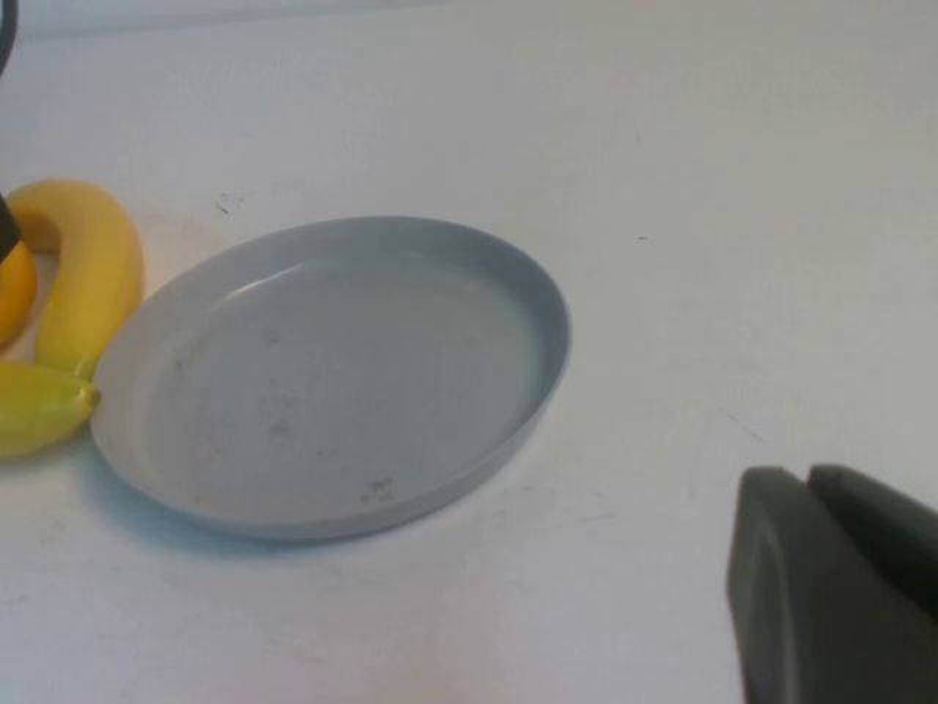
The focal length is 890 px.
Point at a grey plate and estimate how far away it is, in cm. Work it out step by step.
Position in the image: (339, 367)
Edge pixels: (93, 428), (569, 333)
Apparent size = √((569 − 93)² + (428 − 333)²) = 485 px
True size ≈ 18.7 cm
Distance from the camera = focal length × true size ÷ apparent size = 890 × 18.7 ÷ 485 = 34.3 cm
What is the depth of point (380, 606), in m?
0.278
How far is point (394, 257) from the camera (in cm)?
41.9
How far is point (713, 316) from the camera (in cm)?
37.3
